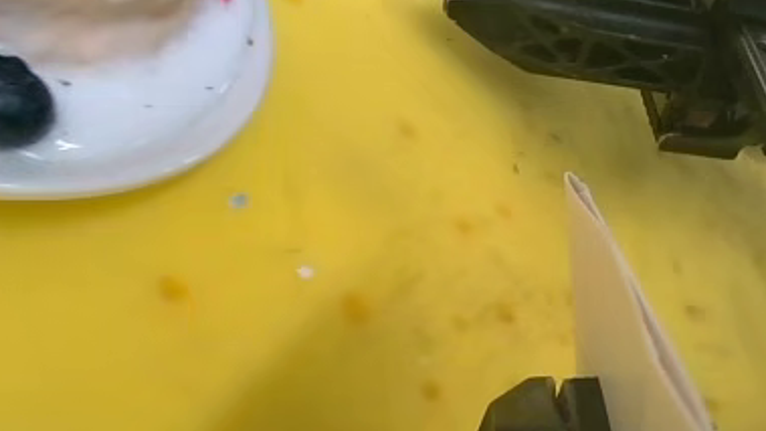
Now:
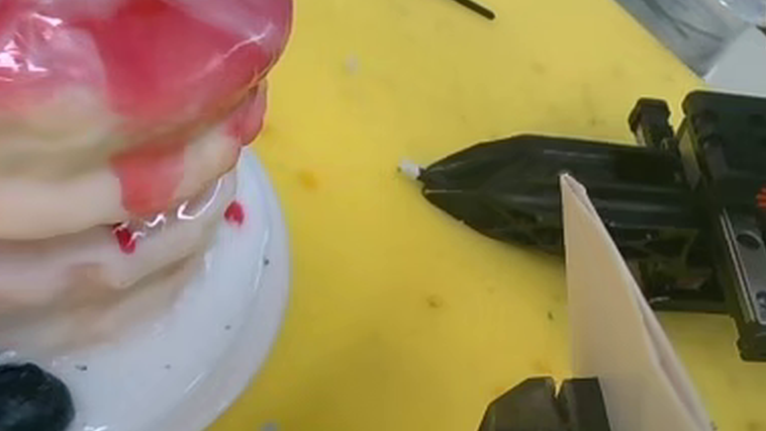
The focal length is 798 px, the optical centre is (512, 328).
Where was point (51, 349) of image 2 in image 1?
[37, 53]
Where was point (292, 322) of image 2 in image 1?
[268, 114]
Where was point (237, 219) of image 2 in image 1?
out of view
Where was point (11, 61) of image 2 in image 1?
out of view
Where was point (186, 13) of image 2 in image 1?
out of view
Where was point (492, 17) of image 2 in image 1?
out of view
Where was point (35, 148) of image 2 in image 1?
out of view
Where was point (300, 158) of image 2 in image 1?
out of view
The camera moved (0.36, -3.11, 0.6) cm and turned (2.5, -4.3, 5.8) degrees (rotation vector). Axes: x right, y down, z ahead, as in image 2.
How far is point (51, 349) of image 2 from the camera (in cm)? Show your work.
In image 1: (37, 53)
Lens distortion: small
With the camera's turn undone = (37, 53) rotated by (-2.5, 4.3, -5.8) degrees = (98, 145)
Disparity in y = 145 - 349 = -204 px
Pixels from centre = 145 - 328 = -183 px
Depth = (focal length * move down - pixels from centre * move ahead) / disparity = (798 * (-3.11) - (-183) * 0.6) / (-204) = (-2481.78 - (-109.8)) / (-204) = -2371.98 / (-204) = 11.6 cm
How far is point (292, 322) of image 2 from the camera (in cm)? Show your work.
In image 1: (268, 114)
Lens distortion: small
With the camera's turn undone = (268, 114) rotated by (-2.5, 4.3, -5.8) degrees = (316, 177)
Disparity in y = 177 - 322 = -145 px
Pixels from centre = 177 - 328 = -151 px
Depth = (focal length * move down - pixels from centre * move ahead) / disparity = (798 * (-3.11) - (-151) * 0.6) / (-145) = (-2481.78 - (-90.6)) / (-145) = -2391.18 / (-145) = 16.5 cm
